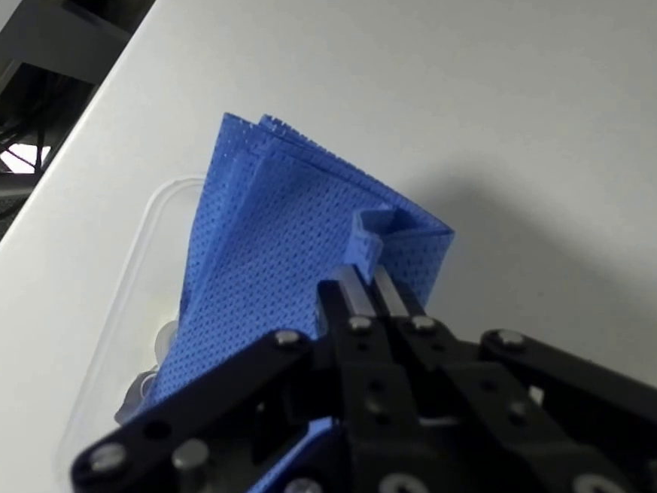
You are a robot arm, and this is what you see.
the blue cloth at (267, 253) vs the spot at pixel (526, 248), which is further away
a: the spot at pixel (526, 248)
b: the blue cloth at (267, 253)
a
How far away from the viewer does the spot at pixel (56, 23) sit?
a: 101.4 cm
b: 56.7 cm
c: 31.7 cm
d: 181.4 cm
b
What is the direct line distance between the spot at pixel (630, 107) and the spot at pixel (565, 37)?
a: 4.1 cm
b: 2.0 cm
a
Out of the spot at pixel (565, 37) and the spot at pixel (72, 415), which is closer in?
a: the spot at pixel (565, 37)
b: the spot at pixel (72, 415)
a
